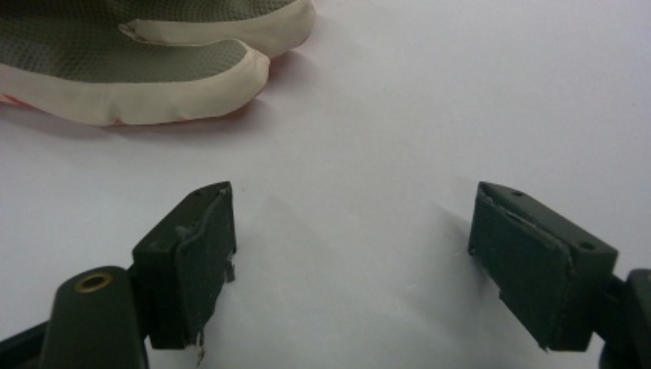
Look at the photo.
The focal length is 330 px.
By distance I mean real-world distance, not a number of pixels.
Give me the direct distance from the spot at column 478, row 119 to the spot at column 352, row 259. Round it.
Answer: Close to 0.08 meters.
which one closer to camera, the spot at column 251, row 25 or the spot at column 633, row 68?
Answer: The spot at column 251, row 25, I think.
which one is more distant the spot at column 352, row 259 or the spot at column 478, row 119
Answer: That would be the spot at column 478, row 119.
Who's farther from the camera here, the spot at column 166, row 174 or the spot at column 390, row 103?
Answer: It's the spot at column 390, row 103.
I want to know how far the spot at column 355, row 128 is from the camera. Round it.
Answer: Somewhere near 0.14 meters.
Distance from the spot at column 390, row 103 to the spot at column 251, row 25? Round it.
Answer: The distance is about 0.06 meters.
